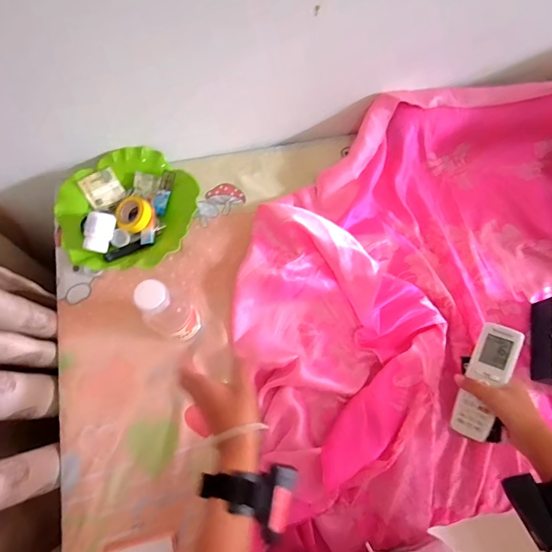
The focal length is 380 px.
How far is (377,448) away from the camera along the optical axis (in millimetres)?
572

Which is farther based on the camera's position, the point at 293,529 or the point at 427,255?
the point at 427,255

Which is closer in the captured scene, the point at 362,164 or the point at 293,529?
the point at 293,529

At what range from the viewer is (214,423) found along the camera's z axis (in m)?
0.412

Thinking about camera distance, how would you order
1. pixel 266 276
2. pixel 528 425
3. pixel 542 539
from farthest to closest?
pixel 266 276
pixel 528 425
pixel 542 539

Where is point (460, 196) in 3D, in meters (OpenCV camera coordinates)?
(0.361, -0.156, 0.728)

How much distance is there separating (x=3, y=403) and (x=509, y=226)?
870 mm

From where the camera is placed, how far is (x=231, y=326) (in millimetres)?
635

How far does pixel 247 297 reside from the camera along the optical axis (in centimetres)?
63.2

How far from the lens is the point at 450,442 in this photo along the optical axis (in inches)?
23.12

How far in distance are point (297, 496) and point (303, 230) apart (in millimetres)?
406

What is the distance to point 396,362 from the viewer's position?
0.586m

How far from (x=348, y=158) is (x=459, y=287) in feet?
1.004

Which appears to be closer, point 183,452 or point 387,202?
point 183,452

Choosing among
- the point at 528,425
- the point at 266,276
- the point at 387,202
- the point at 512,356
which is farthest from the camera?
the point at 387,202

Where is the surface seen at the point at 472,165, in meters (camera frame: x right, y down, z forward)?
(0.397, -0.223, 0.751)

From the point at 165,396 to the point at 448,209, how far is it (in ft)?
2.002

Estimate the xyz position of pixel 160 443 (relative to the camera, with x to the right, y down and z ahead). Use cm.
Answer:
(-17.6, 25.5, 58.3)

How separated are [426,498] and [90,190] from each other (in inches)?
28.99

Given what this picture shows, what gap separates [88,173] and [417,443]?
0.703m

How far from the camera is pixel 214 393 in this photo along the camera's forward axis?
415 millimetres

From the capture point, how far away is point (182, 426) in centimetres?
58.4

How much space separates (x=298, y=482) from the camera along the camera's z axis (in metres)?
0.544
